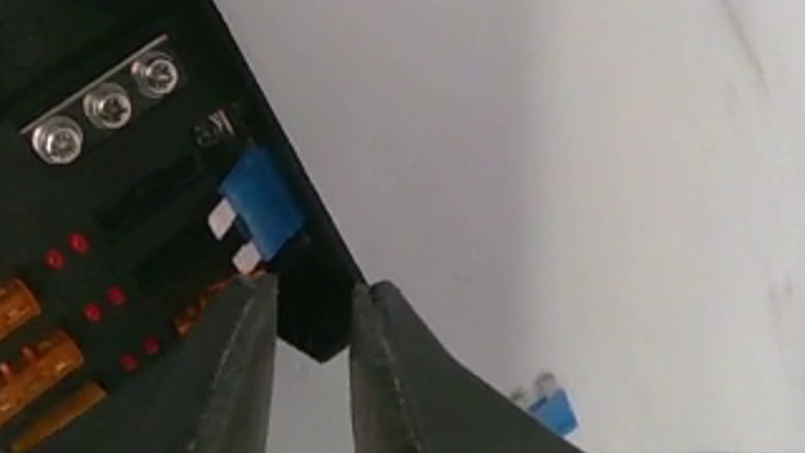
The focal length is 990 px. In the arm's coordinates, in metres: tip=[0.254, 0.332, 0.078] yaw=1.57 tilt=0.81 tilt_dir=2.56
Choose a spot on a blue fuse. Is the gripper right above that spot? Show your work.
Blue fuse: pixel (257, 200)
Where the gripper would land: (194, 238)
Error right in the picture ≈ 0.012 m
Error up in the picture ≈ 0.006 m
Picture right, in the arm's axes = (cos(yaw), sin(yaw)) = (cos(1.57), sin(1.57)) = (0.001, 1.000)
Picture up, in the arm's axes = (-sin(yaw), cos(yaw)) = (-1.000, 0.001)
Move = error right × picture right + error up × picture up = 0.012 × (0.001, 1.000) + 0.006 × (-1.000, 0.001) = (-0.006, 0.012) m
Goal = tip + move = (0.254, 0.332) + (-0.006, 0.012) = (0.248, 0.344) m
Distance to move = √((-0.006)² + 0.012²) = 0.013 m
Lined up (within 0.02 m)? 0.013 < 0.02, so yes
